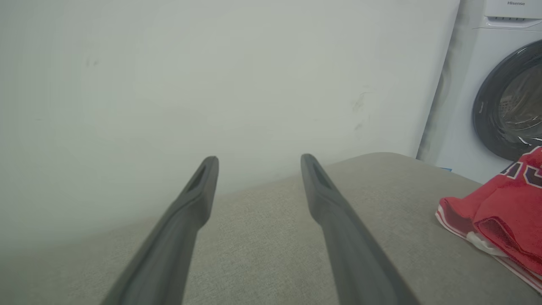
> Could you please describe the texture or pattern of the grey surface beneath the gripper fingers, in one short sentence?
The grey surface has a fine, speckled look.
> Out of the spot at pixel (238, 153) and the white washing machine at (487, 93), which is closer in?
Looks like the spot at pixel (238, 153).
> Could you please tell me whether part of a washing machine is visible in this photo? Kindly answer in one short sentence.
Yes, part of a washing machine is visible at the right.
> How far is it from the spot at pixel (238, 153) over to the spot at pixel (39, 95)?
I'd say 405 millimeters.
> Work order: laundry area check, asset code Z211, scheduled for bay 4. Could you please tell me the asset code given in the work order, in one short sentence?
The asset code is Z211.
> camera-to-pale wall at (211, 85) minus camera-to-spot at pixel (482, 238)?
That's about 201 millimeters.
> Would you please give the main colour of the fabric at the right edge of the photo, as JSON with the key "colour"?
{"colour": "red"}
